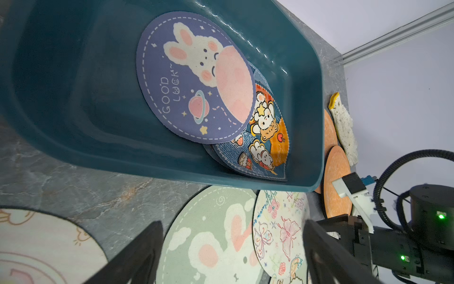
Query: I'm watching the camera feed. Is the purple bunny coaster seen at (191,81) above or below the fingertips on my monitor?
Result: above
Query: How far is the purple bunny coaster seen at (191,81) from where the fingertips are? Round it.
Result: 17 cm
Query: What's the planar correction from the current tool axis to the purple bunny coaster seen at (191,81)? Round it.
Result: left by 5 cm, then up by 6 cm
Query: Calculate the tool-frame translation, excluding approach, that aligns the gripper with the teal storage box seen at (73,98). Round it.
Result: left by 15 cm, then up by 5 cm
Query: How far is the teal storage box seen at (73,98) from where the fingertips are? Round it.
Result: 18 cm
